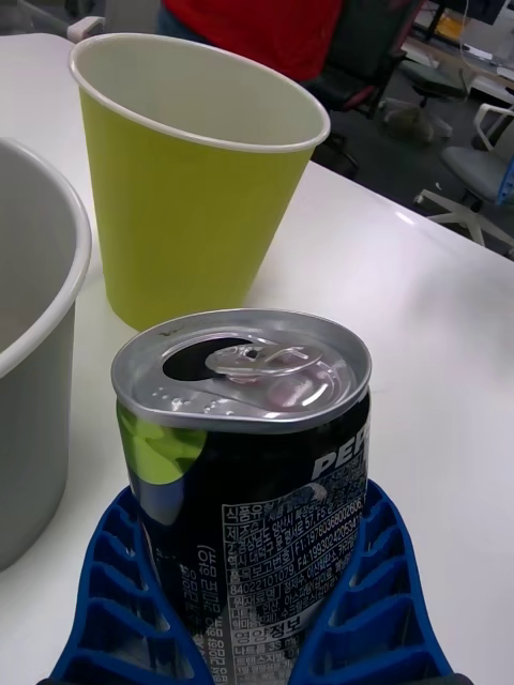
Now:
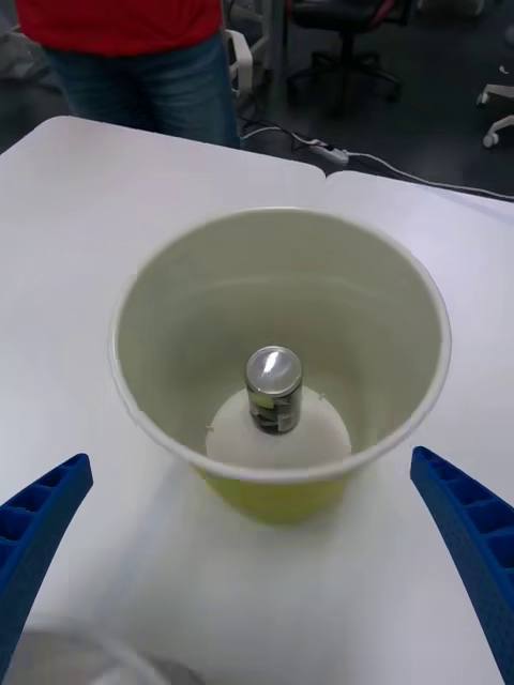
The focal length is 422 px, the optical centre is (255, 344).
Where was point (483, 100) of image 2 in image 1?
[418, 200]
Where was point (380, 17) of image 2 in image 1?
[352, 104]
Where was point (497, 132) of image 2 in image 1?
hidden
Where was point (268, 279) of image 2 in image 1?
[206, 122]
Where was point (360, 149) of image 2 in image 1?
hidden
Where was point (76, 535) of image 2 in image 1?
out of view
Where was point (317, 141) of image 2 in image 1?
hidden
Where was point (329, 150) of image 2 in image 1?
hidden
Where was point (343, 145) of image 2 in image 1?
hidden
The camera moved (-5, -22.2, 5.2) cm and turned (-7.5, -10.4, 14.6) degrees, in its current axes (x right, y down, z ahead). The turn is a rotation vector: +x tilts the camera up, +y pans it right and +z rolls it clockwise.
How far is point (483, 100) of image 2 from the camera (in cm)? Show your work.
In image 1: (418, 200)
Lens distortion: small
With the camera's turn undone = (418, 200) rotated by (7.5, 10.4, -14.6) degrees = (470, 65)
Disparity in y = 65 - 100 = -35 px
Pixels from centre = 65 - 344 = -279 px
Depth = (focal length · move down - pixels from centre · move ahead) / disparity = (422 · (-22.2) - (-279) · 5.2) / (-35) = (-9368.4 - (-1450.8)) / (-35) = -7917.6 / (-35) = 226.2 cm
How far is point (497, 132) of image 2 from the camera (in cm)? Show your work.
In image 1: hidden, so can't triangulate
Depth ≈ 219.3 cm
